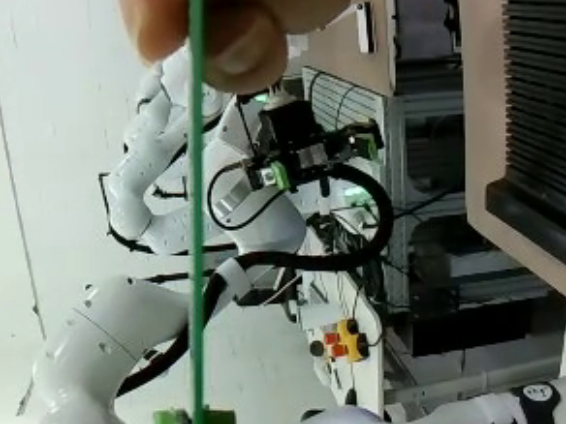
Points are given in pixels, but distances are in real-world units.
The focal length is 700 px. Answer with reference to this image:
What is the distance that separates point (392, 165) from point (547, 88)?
47.00 inches

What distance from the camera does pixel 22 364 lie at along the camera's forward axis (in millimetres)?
4915

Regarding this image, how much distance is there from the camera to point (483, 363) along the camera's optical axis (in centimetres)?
244.1

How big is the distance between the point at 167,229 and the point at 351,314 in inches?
25.67

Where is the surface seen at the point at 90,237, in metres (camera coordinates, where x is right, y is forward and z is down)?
(-1.459, 5.149, 0.185)

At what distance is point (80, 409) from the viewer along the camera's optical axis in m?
0.738

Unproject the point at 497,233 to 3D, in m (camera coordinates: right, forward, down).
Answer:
(0.265, 0.834, 0.023)

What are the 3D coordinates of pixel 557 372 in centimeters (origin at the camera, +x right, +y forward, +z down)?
(97.8, 228.5, 54.1)

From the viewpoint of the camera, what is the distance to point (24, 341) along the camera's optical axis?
205.78 inches

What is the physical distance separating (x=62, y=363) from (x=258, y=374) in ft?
12.488

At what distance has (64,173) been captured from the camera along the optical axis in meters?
4.987

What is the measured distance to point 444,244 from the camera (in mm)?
2199

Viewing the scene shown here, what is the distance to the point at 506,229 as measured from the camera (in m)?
0.806

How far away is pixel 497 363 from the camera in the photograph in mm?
2415

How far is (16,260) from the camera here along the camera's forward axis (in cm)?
506.2

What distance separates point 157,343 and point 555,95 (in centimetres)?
54.9

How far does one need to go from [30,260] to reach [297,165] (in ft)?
15.644
